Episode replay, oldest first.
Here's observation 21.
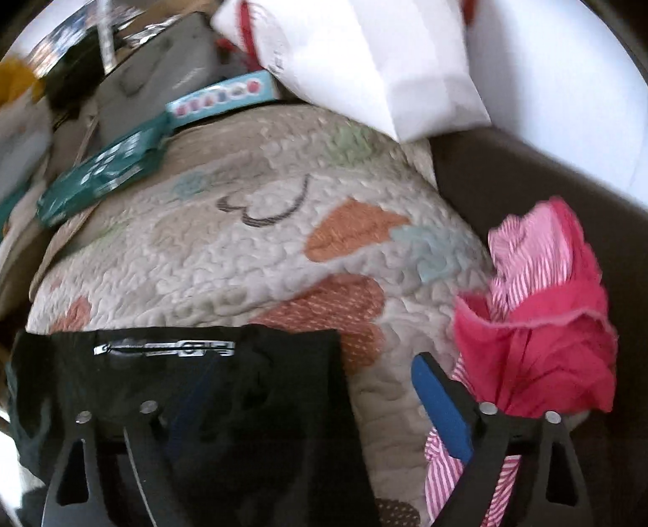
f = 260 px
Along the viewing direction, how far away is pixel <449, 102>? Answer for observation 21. 9.2 inches
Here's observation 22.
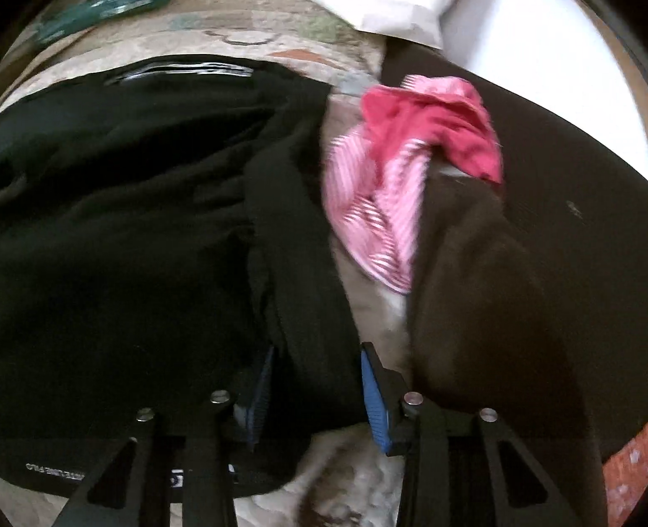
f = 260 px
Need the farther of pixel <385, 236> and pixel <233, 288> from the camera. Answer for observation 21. Pixel <385, 236>
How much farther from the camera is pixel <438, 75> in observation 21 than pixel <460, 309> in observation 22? 3.9 inches
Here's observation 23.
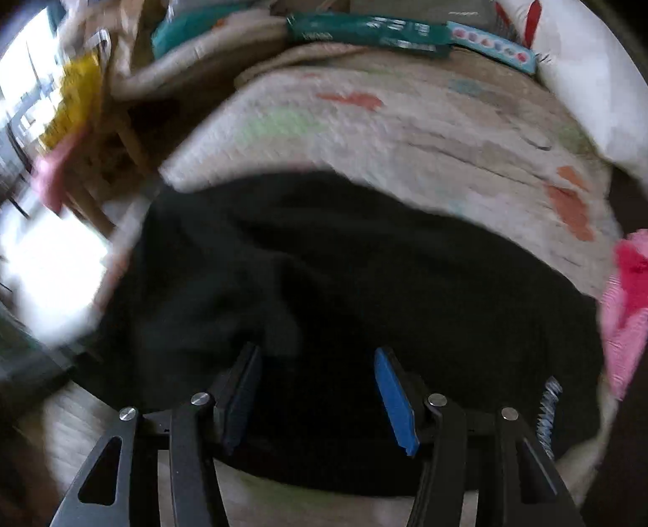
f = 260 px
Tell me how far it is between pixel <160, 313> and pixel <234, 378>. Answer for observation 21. 3.7 inches
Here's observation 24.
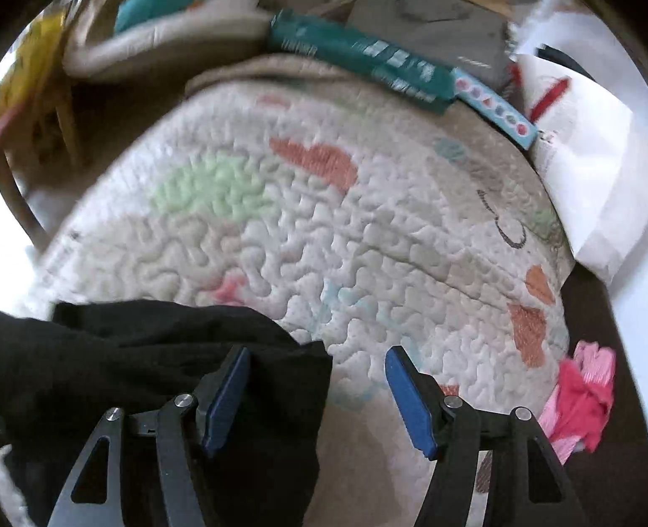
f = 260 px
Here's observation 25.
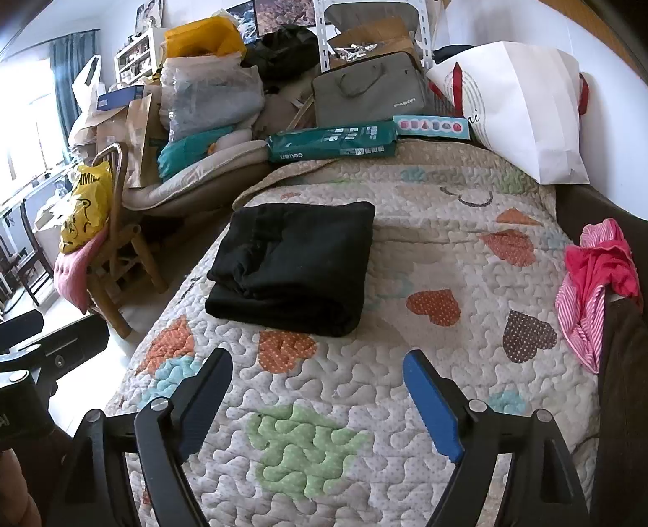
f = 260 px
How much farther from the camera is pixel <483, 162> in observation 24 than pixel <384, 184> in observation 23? 5.5 inches
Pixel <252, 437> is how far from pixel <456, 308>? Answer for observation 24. 8.2 inches
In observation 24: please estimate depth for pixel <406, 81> 12.0 inches
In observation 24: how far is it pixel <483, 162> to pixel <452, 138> 2.8 inches
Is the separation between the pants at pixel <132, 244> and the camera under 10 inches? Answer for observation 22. Yes
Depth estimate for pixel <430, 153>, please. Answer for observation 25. 21.5 inches
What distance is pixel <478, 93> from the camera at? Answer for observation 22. 8.6 inches
